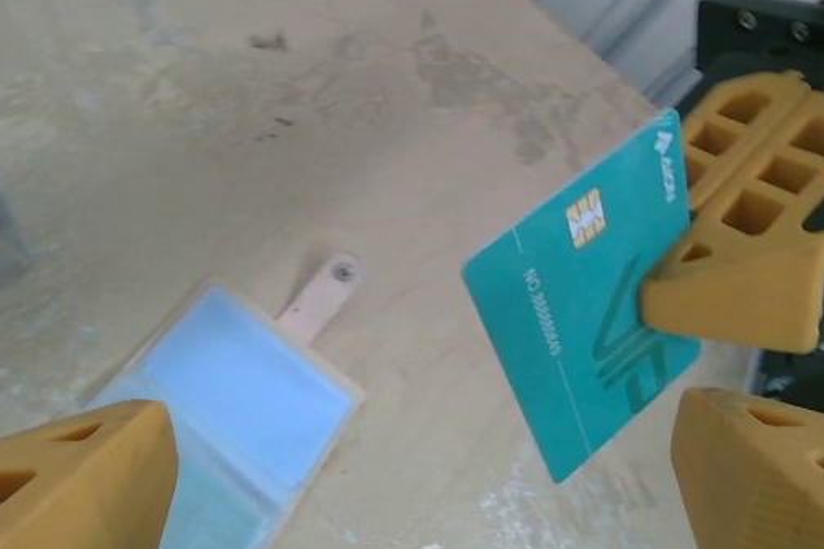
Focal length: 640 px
Prompt: In the wrist camera's image, what's the vertical gap between the chip at [591, 221] and the gripper's pointing direction (millimetres)? Roughly is fine.
Response: up 11

Prompt: What's the forward offset of the card holder at [229, 412] from the fingertips along the tool axis (millimetres)? Roughly is fine. Leave out the unit.
Response: 155

Prompt: Relative to the gripper, how far over to the left or right is the card holder at [229, 412] (millimetres)? Roughly is fine.
Response: left 89

